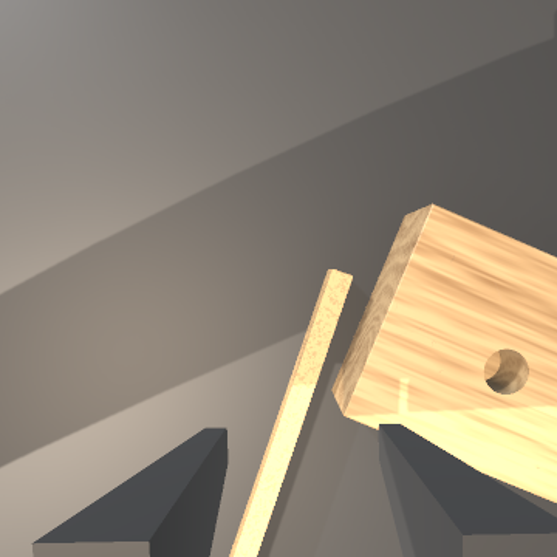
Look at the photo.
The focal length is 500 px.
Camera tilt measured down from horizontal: 89°
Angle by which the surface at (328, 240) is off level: 0°
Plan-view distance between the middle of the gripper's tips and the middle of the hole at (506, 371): 0.077 m
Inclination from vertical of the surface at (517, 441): 90°
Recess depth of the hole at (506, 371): 0.023 m
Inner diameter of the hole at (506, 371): 0.017 m
